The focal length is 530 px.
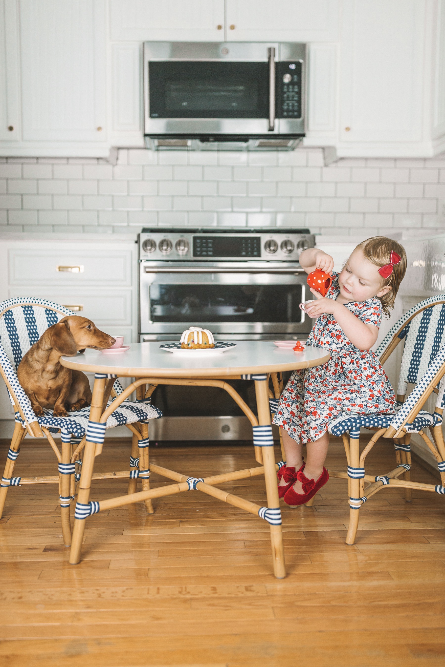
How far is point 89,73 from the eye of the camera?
3029 millimetres

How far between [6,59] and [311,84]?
1.73 meters

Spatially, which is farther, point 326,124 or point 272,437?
point 326,124

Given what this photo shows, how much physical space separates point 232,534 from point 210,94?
91.0 inches

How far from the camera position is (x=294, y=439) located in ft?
6.15

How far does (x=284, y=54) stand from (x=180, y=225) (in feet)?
3.75

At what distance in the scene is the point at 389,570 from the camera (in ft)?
5.08

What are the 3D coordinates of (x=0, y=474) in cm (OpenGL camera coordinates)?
(-99, -63, -237)

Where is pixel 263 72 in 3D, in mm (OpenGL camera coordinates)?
(223, 1433, -2930)

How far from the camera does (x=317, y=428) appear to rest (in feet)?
5.54

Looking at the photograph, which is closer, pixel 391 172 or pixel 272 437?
pixel 272 437

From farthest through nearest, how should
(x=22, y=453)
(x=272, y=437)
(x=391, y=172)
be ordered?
(x=391, y=172), (x=22, y=453), (x=272, y=437)

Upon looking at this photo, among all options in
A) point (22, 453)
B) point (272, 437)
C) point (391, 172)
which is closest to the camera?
point (272, 437)

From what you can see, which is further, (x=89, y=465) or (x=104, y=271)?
(x=104, y=271)

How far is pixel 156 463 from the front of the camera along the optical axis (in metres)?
2.54

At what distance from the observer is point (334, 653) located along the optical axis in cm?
119

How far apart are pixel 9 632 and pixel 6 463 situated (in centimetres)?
88

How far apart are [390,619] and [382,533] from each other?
50cm

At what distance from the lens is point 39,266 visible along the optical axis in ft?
9.26

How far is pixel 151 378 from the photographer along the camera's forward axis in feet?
5.25

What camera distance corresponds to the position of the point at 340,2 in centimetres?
299

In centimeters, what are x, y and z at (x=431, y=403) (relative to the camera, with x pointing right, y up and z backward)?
(91, -30, -232)

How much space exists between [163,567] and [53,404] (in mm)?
694
